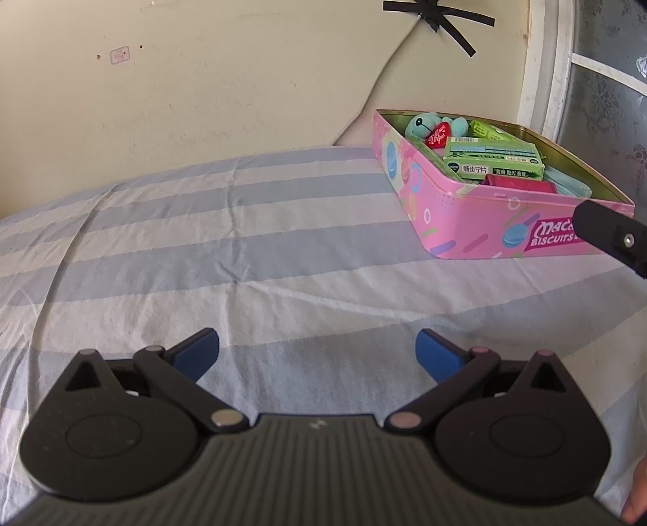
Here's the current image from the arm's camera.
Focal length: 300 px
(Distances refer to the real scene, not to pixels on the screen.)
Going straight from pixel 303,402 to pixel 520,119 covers 68.0 cm.
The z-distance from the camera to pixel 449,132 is 36.5 cm.
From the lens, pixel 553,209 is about 20.4 cm away.
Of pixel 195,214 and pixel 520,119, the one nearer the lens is pixel 195,214.
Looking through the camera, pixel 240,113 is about 42.3 cm away.
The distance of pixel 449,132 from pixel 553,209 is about 21.0 cm.
